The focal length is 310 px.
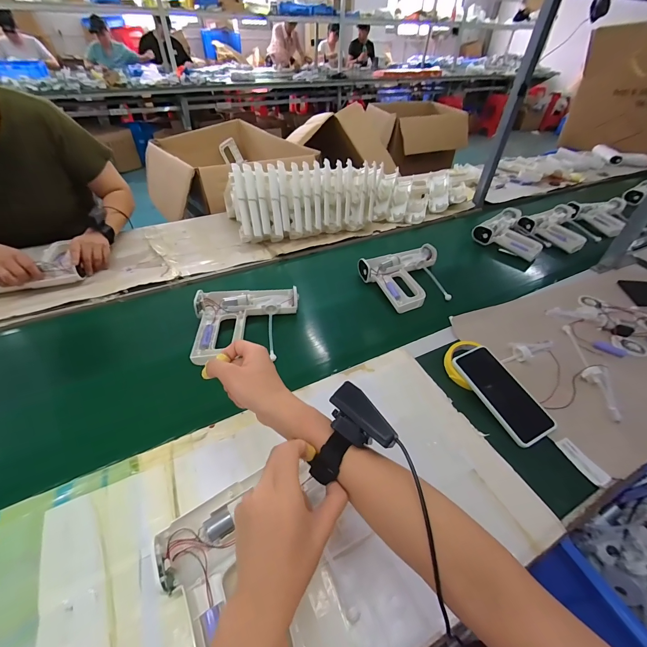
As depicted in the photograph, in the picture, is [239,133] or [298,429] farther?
[239,133]

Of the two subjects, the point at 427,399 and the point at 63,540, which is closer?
the point at 63,540

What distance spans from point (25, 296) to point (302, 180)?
2.496ft

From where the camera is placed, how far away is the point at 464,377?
0.539m

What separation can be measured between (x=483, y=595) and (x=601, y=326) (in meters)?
0.664

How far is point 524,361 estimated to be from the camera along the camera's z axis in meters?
0.589

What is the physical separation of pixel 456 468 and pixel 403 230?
81.3cm

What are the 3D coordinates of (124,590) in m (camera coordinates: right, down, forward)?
(-0.221, 0.295, 0.346)

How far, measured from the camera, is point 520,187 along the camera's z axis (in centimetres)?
142.8

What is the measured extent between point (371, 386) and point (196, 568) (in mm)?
341

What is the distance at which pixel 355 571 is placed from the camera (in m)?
0.360

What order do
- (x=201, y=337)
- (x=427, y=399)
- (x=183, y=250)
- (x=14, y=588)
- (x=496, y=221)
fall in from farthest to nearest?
(x=496, y=221), (x=183, y=250), (x=201, y=337), (x=427, y=399), (x=14, y=588)

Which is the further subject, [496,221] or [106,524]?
[496,221]

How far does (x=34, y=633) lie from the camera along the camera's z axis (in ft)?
1.051

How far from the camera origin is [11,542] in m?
0.367

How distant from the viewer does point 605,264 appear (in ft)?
2.839

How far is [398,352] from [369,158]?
6.278 feet

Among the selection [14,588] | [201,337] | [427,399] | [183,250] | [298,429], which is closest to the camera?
[298,429]

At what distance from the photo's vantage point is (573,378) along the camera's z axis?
57.1cm

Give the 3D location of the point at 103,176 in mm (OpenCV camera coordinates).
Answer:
(-632, -420, 897)

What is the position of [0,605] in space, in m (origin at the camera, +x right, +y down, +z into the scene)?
(-0.342, 0.298, 0.332)

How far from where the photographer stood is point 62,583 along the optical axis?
347mm

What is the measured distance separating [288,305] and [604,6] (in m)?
1.467
